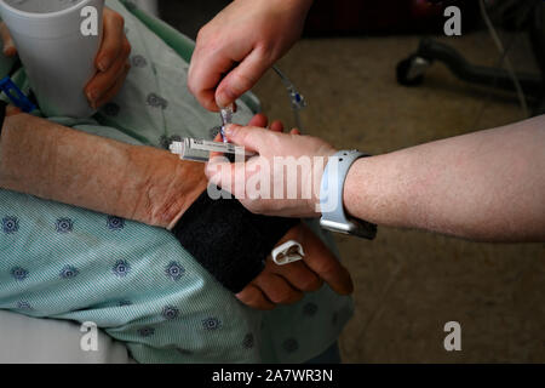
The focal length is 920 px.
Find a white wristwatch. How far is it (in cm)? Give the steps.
Location: (336, 198)
Edges: (334, 154), (346, 233)
Apparent span = sqrt((346 - 334)^2 + (233 - 154)^2) = 80 px
True span ≈ 6.3 cm
Distance = focal length * true span / apparent span = 920 * 6.3 / 80 = 72.5 cm
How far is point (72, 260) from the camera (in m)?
0.785
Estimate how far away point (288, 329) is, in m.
0.928
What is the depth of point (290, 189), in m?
0.752
